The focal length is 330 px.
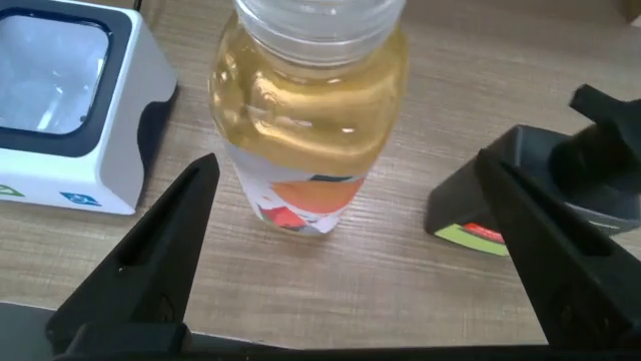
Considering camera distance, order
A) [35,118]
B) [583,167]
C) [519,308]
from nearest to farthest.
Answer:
1. [583,167]
2. [35,118]
3. [519,308]

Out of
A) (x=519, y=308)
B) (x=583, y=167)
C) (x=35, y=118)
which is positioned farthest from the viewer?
(x=519, y=308)

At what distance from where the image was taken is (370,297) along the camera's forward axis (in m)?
0.233

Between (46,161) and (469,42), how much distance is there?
1.165 feet

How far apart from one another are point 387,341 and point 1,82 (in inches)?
11.22

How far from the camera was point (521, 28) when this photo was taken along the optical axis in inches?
13.33

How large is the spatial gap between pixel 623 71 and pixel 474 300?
29.4 centimetres

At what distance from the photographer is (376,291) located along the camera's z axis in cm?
23.5

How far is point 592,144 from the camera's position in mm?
128

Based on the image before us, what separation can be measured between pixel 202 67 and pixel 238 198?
0.377ft

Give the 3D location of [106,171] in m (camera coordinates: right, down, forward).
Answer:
(-0.120, -0.004, 0.181)

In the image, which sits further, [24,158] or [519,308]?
[519,308]

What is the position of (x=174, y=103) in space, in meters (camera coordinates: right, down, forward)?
(-0.114, -0.059, 0.256)

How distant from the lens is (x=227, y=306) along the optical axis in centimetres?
21.9

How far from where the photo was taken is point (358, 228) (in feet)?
0.816

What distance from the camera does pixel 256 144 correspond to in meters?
0.104

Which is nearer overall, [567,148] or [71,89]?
[567,148]

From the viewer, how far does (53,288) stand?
0.205 meters

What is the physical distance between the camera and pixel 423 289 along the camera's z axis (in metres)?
0.241

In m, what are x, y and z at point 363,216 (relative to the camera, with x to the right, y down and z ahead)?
(0.034, 0.029, 0.252)

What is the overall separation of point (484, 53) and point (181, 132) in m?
0.292

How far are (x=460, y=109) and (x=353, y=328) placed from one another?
210mm

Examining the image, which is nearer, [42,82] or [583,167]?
[583,167]
